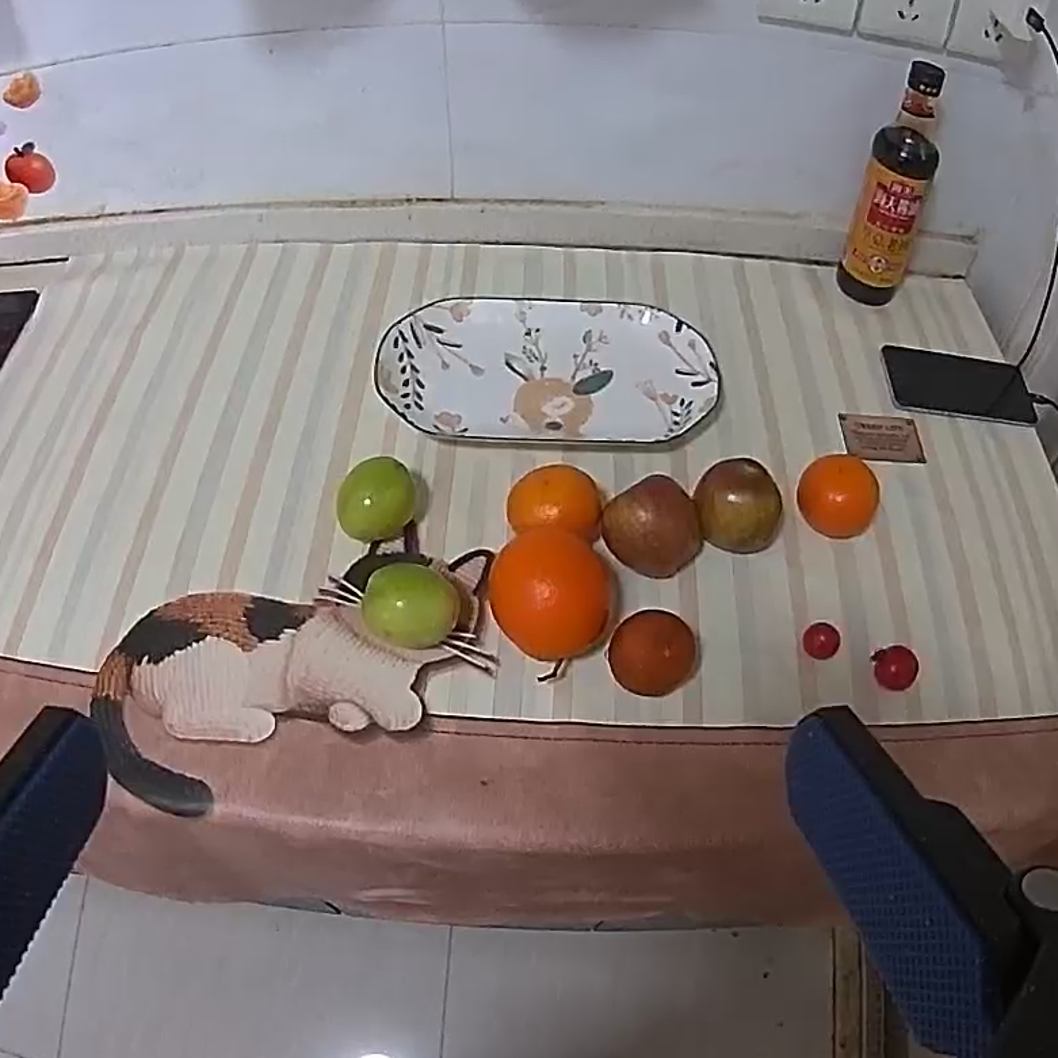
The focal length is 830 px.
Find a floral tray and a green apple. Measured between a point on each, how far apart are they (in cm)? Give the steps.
Floral tray: at (462, 370), depth ≈ 69.1 cm
Green apple: at (409, 602), depth ≈ 52.4 cm
Offset in the image plane ≈ 17.1 cm
Depth offset = 69.1 − 52.4 = 16.7 cm
Distance = √(offset in the image plane² + depth offset²) = √(17.1² + 16.7²) = 23.9 cm
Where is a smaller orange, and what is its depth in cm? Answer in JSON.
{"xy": [839, 492], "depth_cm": 55.8}
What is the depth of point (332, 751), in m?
0.506
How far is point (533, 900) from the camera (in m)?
0.527
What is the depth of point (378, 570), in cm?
53.8
